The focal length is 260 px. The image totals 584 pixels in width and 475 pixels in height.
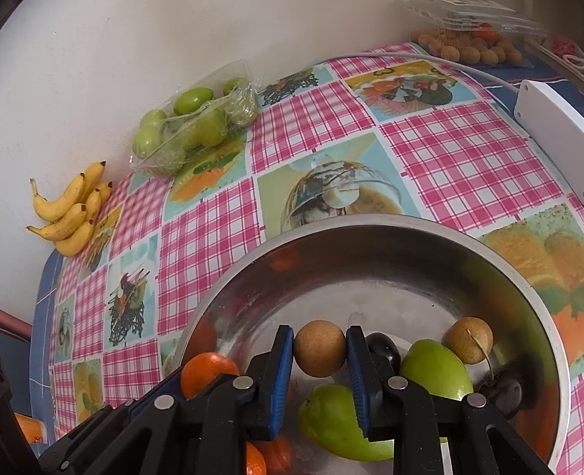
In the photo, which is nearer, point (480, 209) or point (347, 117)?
point (480, 209)

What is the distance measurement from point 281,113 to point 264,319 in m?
0.240

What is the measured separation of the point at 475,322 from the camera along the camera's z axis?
0.337ft

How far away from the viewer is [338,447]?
9.2 cm

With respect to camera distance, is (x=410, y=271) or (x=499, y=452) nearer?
(x=499, y=452)

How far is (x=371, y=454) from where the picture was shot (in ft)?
0.283

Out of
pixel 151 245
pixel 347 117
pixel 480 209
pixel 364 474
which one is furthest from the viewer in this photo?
pixel 151 245

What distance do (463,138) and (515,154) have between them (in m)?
0.049

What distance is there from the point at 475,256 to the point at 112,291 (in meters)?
0.370

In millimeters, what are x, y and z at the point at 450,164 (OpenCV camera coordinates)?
(120, -59, 171)

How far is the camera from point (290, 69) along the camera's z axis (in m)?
0.340

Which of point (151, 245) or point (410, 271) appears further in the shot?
point (151, 245)

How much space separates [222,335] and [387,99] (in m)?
0.260

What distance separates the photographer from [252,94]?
0.901 ft

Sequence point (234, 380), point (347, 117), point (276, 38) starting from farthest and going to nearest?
point (276, 38)
point (347, 117)
point (234, 380)

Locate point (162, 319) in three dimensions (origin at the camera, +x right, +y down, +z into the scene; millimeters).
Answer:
(-123, 73, 217)

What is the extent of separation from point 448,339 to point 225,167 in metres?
0.258

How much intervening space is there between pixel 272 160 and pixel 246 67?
0.613 ft

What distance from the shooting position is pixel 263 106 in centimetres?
32.2

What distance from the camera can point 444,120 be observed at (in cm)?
19.3

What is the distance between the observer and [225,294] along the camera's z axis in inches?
6.33

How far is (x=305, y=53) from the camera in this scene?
0.322 metres

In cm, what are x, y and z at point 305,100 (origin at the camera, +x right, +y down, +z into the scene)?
(1.3, -16.8, 29.0)
